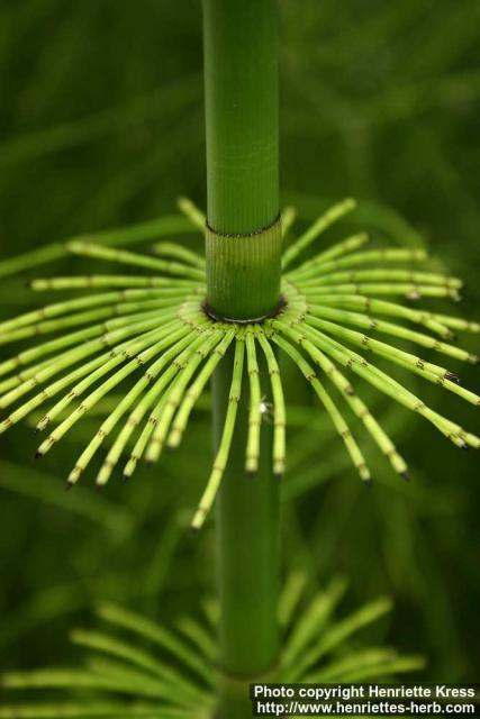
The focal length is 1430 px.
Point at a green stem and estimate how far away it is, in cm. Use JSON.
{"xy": [246, 557], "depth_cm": 23.1}
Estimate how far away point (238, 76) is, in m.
0.195
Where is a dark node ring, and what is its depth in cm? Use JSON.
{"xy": [248, 320], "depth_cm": 21.4}
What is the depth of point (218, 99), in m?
0.197
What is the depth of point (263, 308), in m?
0.214
